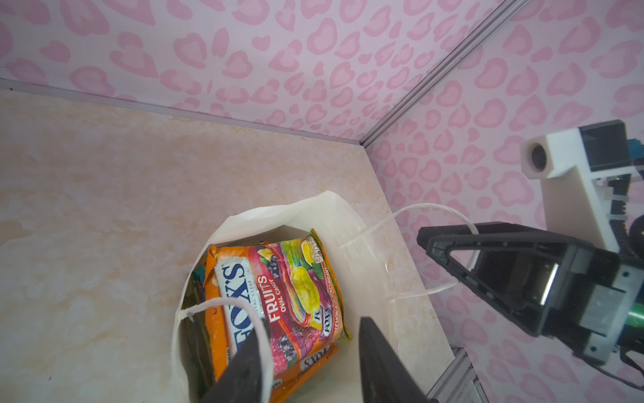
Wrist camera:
Of the pair the spot at pixel (113, 132) and the spot at pixel (530, 25), the one farther out is the spot at pixel (530, 25).
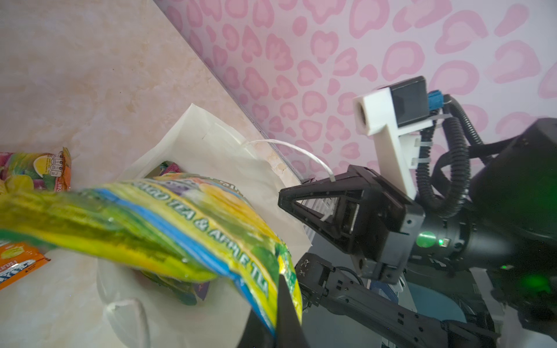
Of the pair the spot at pixel (53, 105) and the spot at pixel (329, 194), the one farther out is the spot at pixel (53, 105).
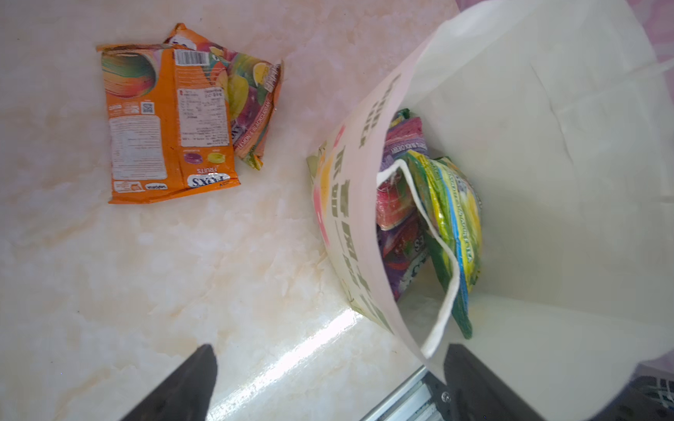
Of the pair the spot at pixel (158, 403) and the spot at pixel (419, 136), the one farther out is the spot at pixel (419, 136).
